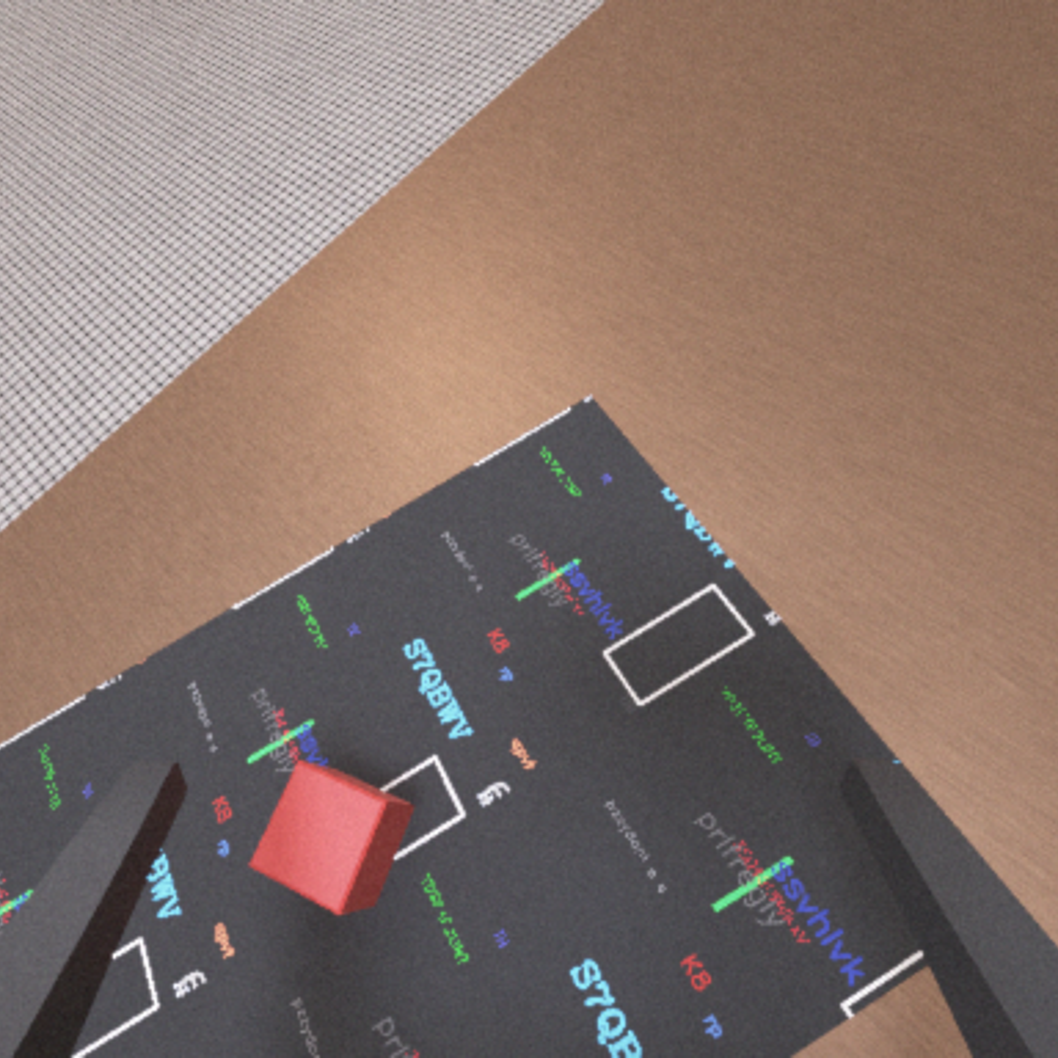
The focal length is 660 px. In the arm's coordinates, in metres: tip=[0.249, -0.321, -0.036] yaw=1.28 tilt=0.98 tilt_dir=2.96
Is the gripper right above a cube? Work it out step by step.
Cube: pixel (332, 838)
Spot straight below the gripper: (540, 793)
Offset right in the picture ≈ -0.042 m
Offset up in the picture ≈ -0.009 m
Picture right, in the arm's axes = (cos(yaw), sin(yaw)) = (cos(1.28), sin(1.28)) = (0.287, 0.958)
Picture up, in the arm's axes = (-sin(yaw), cos(yaw)) = (-0.958, 0.287)
Move = offset right × picture right + offset up × picture up = -0.042 × (0.287, 0.958) + (-0.009) × (-0.958, 0.287) = (-0.003, -0.043) m
Target = tip + move = (0.249, -0.321) + (-0.003, -0.043) = (0.246, -0.364) m
Distance to move = √((-0.003)² + (-0.043)²) = 0.043 m
Lined up (within 0.02 m)? 0.043 ≥ 0.02, so no
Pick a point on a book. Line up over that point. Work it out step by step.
Book: pixel (535, 772)
Spot straight below the gripper: (540, 793)
Offset right in the picture ≈ -0.001 m
Offset up in the picture ≈ 0.005 m
Picture right, in the arm's axes = (cos(yaw), sin(yaw)) = (cos(1.28), sin(1.28)) = (0.287, 0.958)
Picture up, in the arm's axes = (-sin(yaw), cos(yaw)) = (-0.958, 0.287)
Move = offset right × picture right + offset up × picture up = -0.001 × (0.287, 0.958) + 0.005 × (-0.958, 0.287) = (-0.005, 0.000) m
Target = tip + move = (0.249, -0.321) + (-0.005, 0.000) = (0.244, -0.321) m
Distance to move = √((-0.005)² + 0.000²) = 0.005 m
Already lined up (within 0.02 m)? 0.005 < 0.02, so yes
